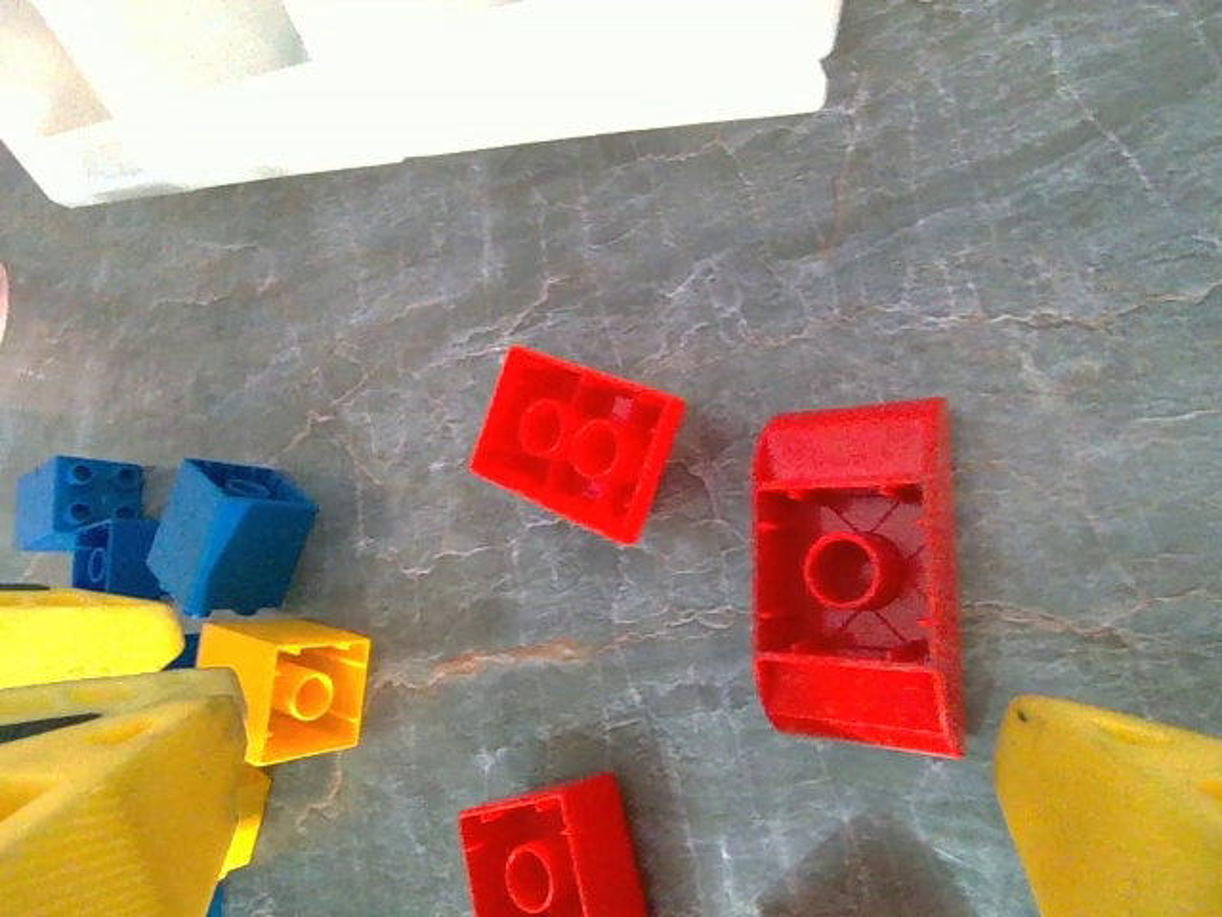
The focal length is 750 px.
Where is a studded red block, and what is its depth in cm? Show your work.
Pixel: (577, 440)
Opposite edges: (550, 510), (599, 373)
Size in the image = √((599 − 550)² + (510 − 373)²) = 145 px
Real size ≈ 3.2 cm
Distance = focal length × real size / size in the image = 750 × 3.2 / 145 = 16.6 cm
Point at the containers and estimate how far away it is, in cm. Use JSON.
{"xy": [480, 79], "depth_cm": 17.3}
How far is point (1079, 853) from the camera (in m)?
0.078
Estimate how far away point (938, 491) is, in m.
0.125
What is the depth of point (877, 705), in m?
0.123
